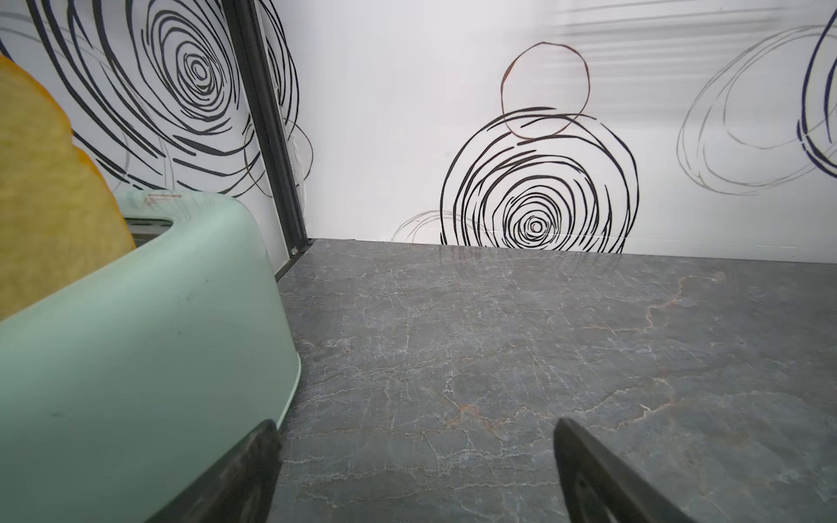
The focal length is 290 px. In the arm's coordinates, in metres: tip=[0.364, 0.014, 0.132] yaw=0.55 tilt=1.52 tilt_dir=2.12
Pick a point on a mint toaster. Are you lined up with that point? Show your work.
Mint toaster: at (136, 362)
Spot straight below the gripper: below the picture
Gap right in the picture ~ -0.114 m
Gap up in the picture ~ 0.028 m
Picture right, in the arm's axes = (cos(yaw), sin(yaw)) = (cos(0.55), sin(0.55)) = (0.853, 0.523)
Picture up, in the arm's axes = (-sin(yaw), cos(yaw)) = (-0.523, 0.853)
Move = gap right * picture right + gap up * picture up = -0.114 * (0.853, 0.523) + 0.028 * (-0.523, 0.853) = (-0.112, -0.036) m
Target = tip + move = (0.364, 0.014) + (-0.112, -0.036) = (0.252, -0.022) m
Length of the move = sqrt((-0.112)**2 + (-0.036)**2) = 0.118 m
Lined up (within 0.02 m)? 0.118 >= 0.02, so no
